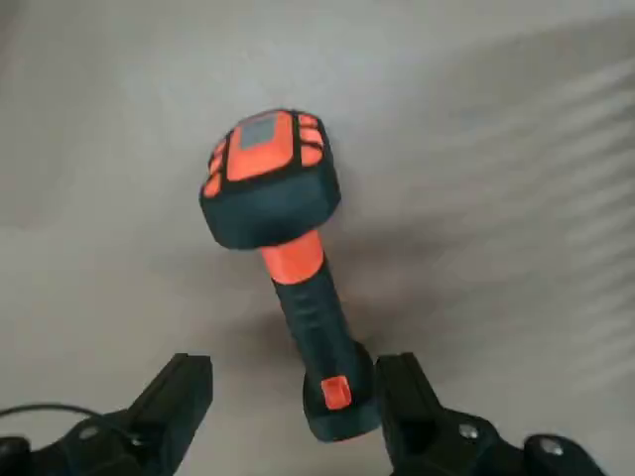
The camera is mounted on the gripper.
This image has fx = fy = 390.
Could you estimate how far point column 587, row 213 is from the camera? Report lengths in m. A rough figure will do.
Looks like 0.27 m.
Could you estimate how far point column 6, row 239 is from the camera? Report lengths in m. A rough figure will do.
Looks like 0.27 m.
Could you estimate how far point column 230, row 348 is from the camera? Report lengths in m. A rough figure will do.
Looks like 0.28 m.
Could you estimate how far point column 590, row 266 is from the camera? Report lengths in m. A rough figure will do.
Looks like 0.27 m.
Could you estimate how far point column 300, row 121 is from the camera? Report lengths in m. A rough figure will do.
Looks like 0.22 m.
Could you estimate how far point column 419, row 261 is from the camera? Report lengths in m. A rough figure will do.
Looks like 0.27 m.
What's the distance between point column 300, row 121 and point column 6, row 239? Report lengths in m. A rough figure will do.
My estimate is 0.22 m.
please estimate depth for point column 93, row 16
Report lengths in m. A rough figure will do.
It's roughly 0.24 m from the lens.
